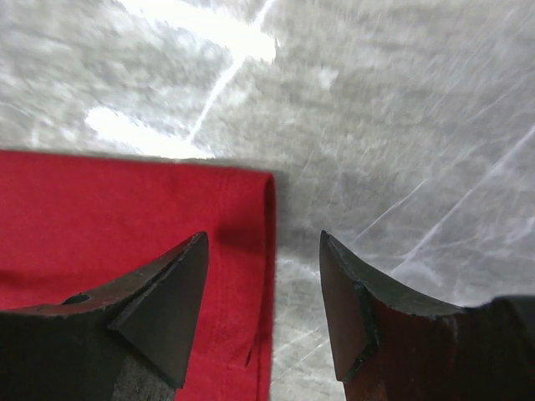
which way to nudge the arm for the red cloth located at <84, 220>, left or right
Left.
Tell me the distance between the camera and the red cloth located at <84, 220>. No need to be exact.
184 mm.
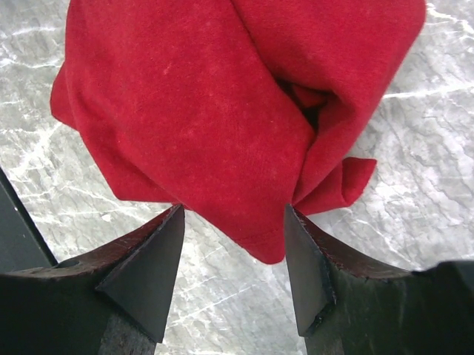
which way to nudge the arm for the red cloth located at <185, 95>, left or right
Left.
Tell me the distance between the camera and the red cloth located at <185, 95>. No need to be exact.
148 mm.
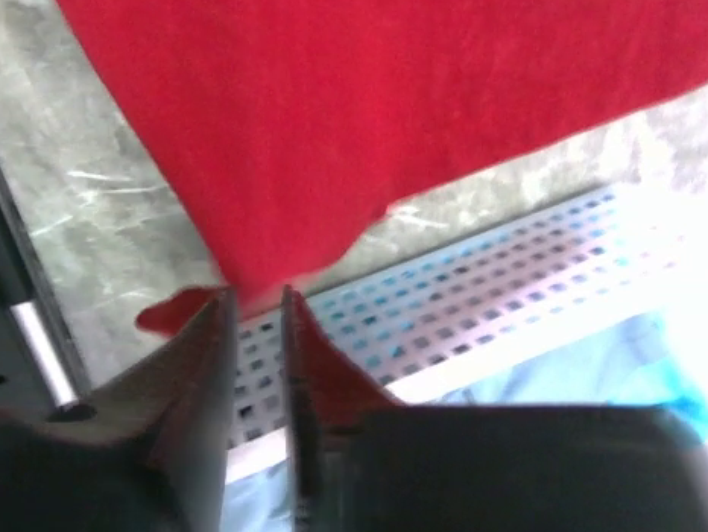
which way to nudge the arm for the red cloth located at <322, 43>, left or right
Right.
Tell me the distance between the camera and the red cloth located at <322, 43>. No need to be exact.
235 mm.
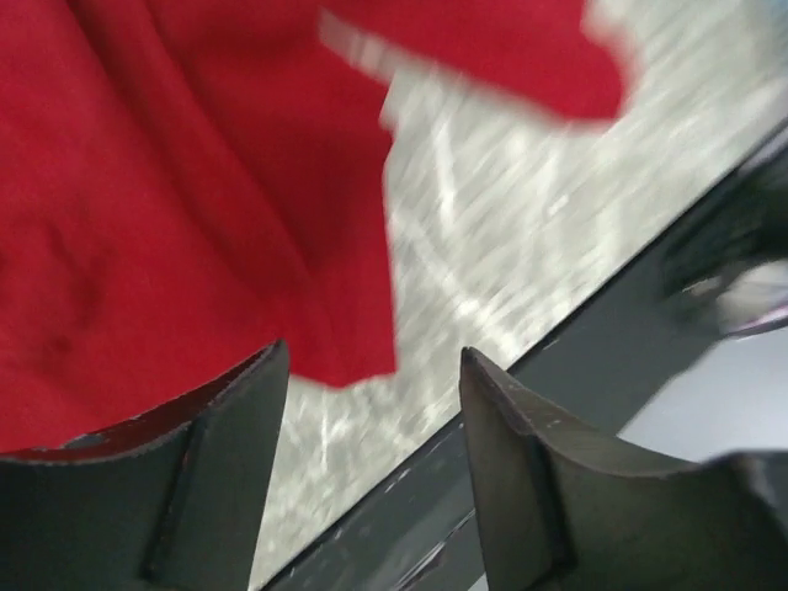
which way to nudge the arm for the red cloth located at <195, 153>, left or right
Left.
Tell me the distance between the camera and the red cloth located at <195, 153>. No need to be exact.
193 mm.
